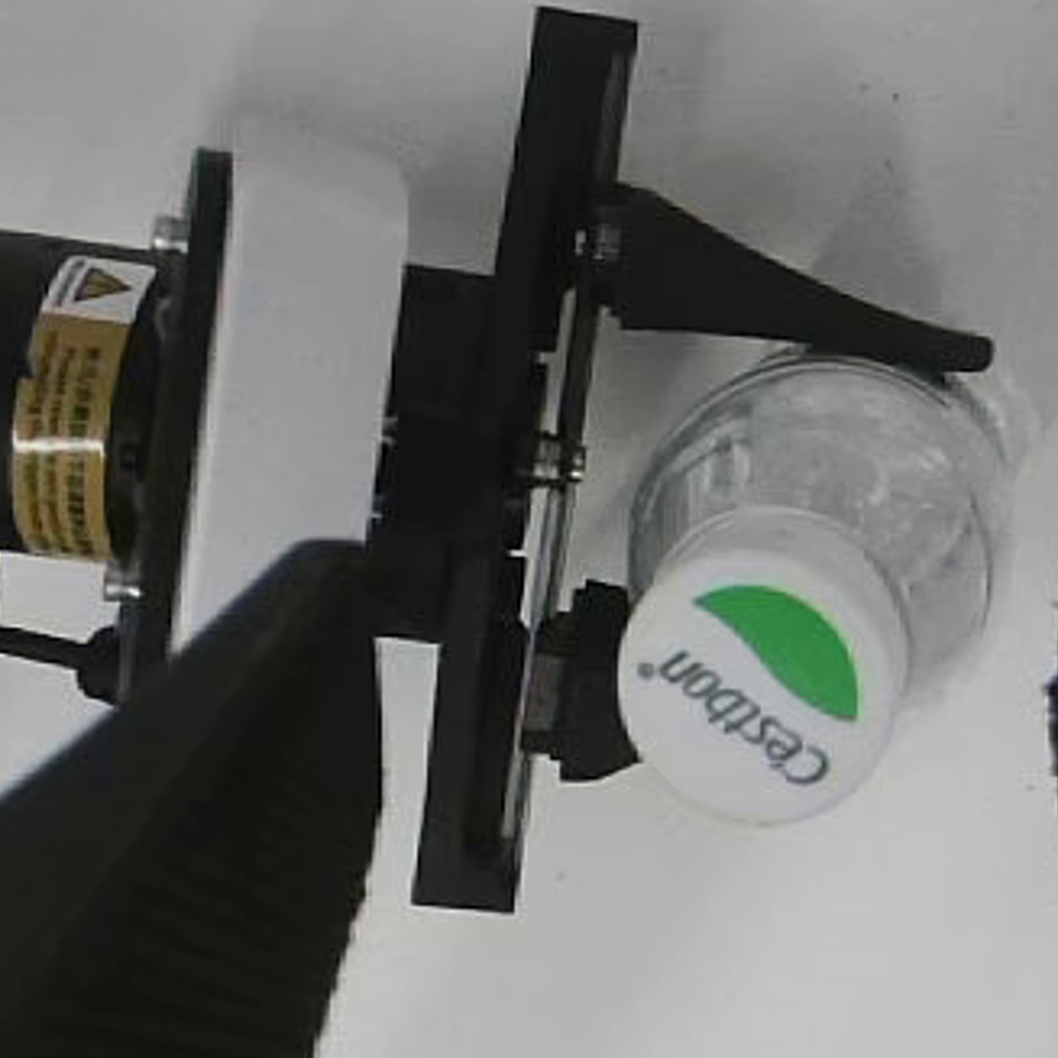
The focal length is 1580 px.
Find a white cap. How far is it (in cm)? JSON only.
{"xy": [768, 635], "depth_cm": 17.5}
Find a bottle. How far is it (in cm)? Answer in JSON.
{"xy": [816, 548], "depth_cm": 18.0}
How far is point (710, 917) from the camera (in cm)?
36.2
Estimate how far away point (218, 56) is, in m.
0.369
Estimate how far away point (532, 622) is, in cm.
29.3
